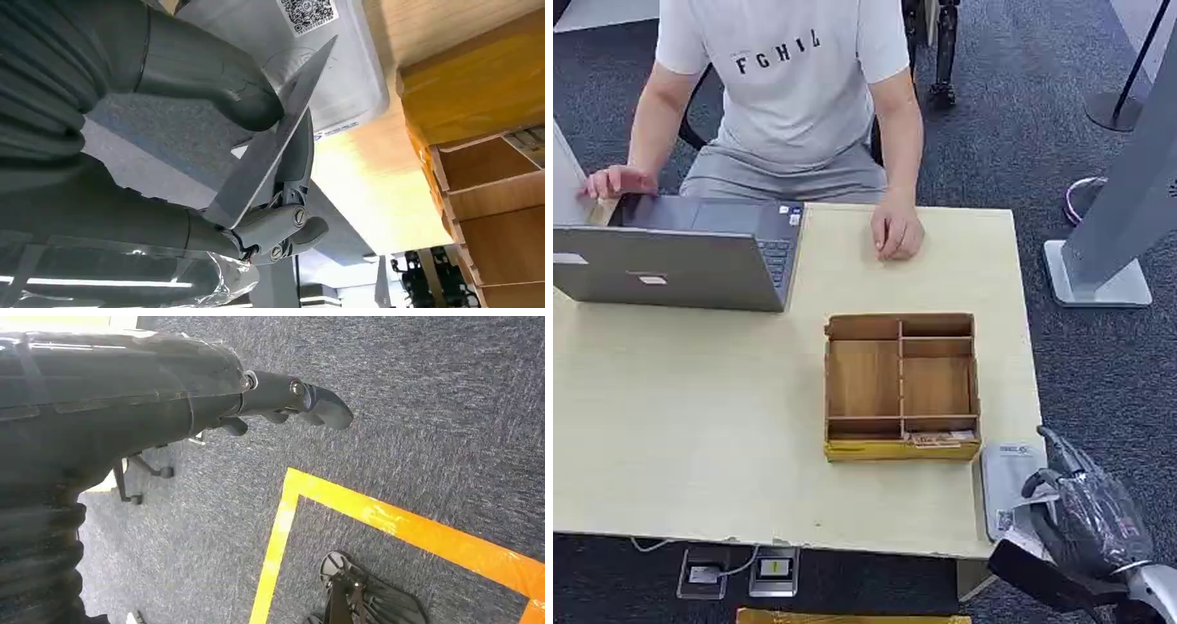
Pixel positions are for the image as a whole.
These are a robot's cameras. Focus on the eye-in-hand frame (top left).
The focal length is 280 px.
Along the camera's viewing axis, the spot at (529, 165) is 15.4cm out.
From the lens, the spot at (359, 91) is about 17.4cm away.
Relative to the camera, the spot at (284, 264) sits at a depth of 119.5cm.
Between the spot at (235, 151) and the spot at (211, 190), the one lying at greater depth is the spot at (211, 190).
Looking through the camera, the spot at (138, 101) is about 123.6cm away.
